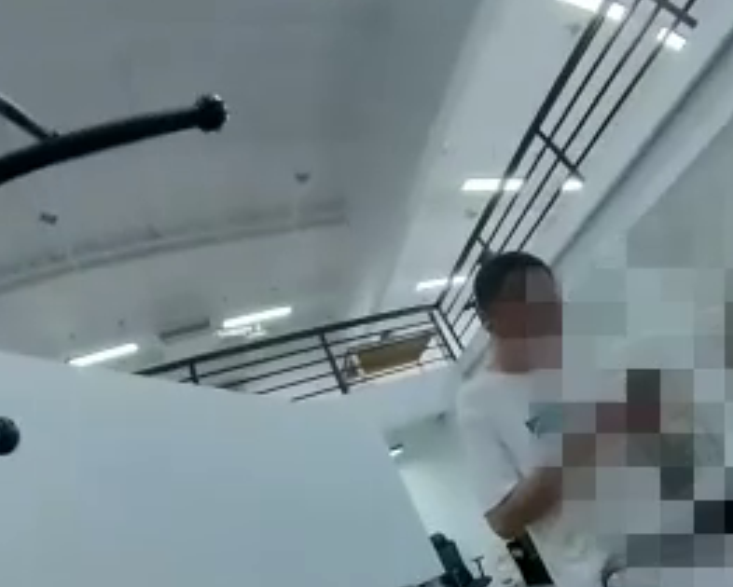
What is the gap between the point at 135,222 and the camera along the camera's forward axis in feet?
17.927

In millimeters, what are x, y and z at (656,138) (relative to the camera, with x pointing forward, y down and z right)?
(2604, -1215, 1988)

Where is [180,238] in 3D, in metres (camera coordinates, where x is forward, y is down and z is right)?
(5.852, -0.801, -2.549)

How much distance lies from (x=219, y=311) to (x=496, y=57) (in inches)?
216.52

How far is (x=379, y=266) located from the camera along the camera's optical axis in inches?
282.78

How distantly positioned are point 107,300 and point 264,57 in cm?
403.6

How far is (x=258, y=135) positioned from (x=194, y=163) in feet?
2.781

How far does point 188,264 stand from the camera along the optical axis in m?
6.260

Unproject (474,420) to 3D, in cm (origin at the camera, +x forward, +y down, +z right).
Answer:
(91.7, 29.0, 24.6)

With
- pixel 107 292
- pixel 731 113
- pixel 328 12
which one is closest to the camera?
pixel 731 113

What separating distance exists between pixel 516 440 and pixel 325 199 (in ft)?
18.282

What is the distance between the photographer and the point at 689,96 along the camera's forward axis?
228.9 centimetres

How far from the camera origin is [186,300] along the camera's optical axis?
6686 mm

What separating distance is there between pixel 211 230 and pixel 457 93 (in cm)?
367.0

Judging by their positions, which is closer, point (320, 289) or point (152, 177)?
point (152, 177)

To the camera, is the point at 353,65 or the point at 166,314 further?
the point at 166,314

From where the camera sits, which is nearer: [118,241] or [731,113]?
[731,113]

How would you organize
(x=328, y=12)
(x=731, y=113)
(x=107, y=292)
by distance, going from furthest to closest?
(x=107, y=292), (x=328, y=12), (x=731, y=113)

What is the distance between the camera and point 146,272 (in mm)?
6064

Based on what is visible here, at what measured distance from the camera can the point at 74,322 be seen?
607.1cm

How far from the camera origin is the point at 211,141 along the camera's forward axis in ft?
16.604

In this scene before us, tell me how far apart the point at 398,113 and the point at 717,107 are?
12.117ft

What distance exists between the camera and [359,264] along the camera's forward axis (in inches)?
279.20
